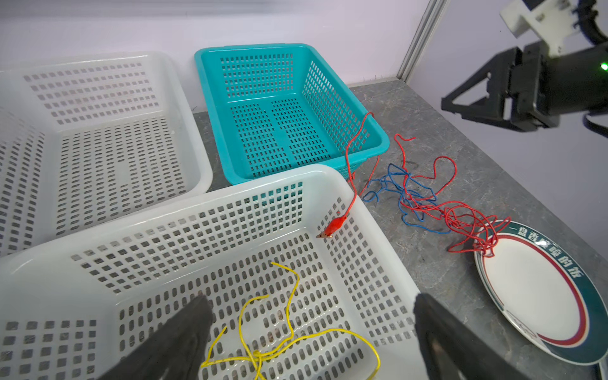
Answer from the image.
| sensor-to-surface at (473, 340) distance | 6.8 cm |
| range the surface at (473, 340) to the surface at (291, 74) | 56.7 cm |
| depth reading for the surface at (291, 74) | 53.4 cm |
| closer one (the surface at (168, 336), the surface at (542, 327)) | the surface at (168, 336) |
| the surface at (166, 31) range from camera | 39.7 cm |
